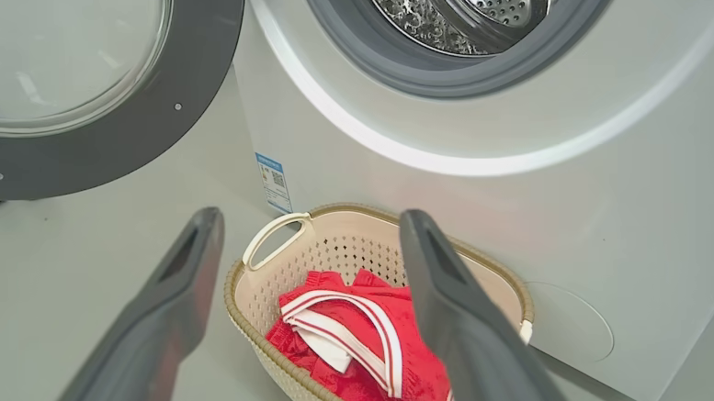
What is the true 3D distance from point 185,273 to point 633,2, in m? 0.371 metres
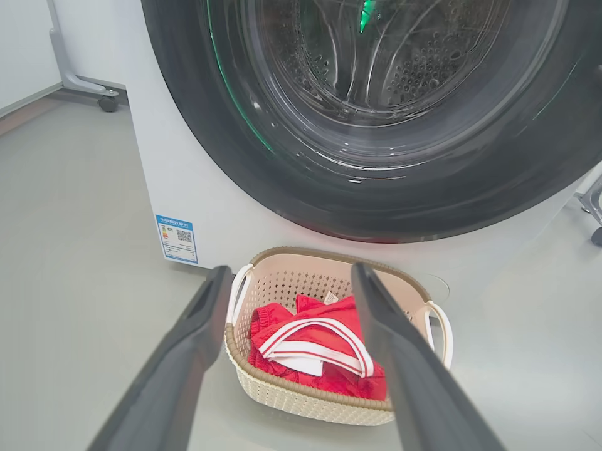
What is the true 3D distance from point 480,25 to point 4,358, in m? 0.674 metres
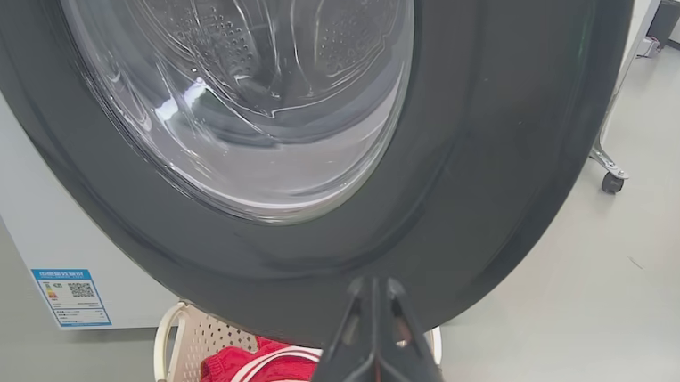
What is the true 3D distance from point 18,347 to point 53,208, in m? 0.183 metres
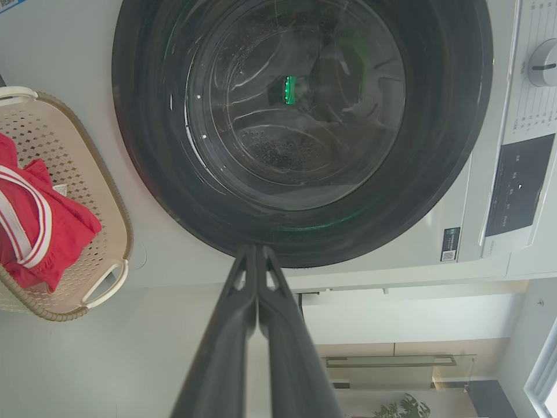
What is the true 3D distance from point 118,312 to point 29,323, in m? 0.257 metres
